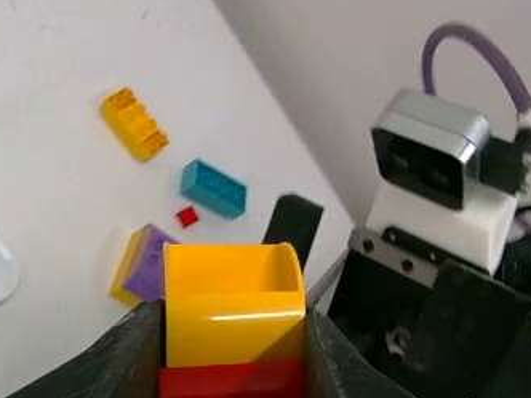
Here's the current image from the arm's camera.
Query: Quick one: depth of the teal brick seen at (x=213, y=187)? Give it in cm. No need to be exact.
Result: About 59 centimetres.
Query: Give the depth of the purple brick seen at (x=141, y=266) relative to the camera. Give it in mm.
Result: About 479 millimetres.
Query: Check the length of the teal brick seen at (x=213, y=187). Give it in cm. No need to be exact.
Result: About 7 centimetres.
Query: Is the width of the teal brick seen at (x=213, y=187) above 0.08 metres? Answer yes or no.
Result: No.
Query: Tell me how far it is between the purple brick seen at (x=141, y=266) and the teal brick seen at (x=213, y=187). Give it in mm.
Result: About 139 millimetres.
